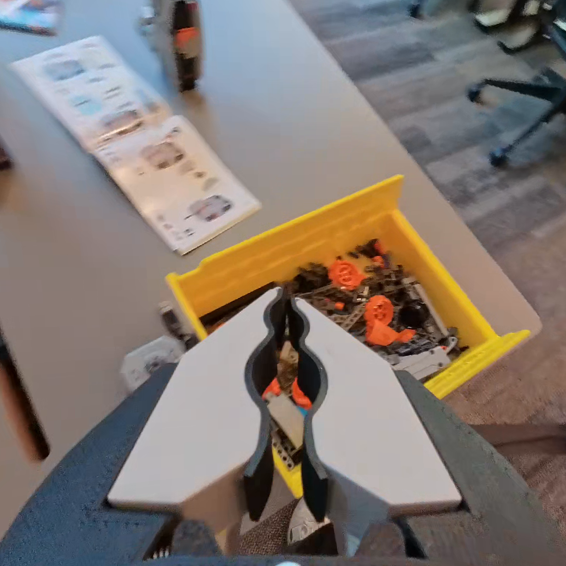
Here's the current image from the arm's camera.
Which is further into the scene, point (103,176) or point (74,522)?
Answer: point (103,176)
What depth would a depth sensor at the camera report for point (139,264)? [cm] Just the number.
Answer: 44.0
Looking at this photo, what's the depth of point (268,119)? [cm] Just the number.
Answer: 58.2
Verify: point (435,219) has smaller depth from the camera than point (406,425).
Answer: No
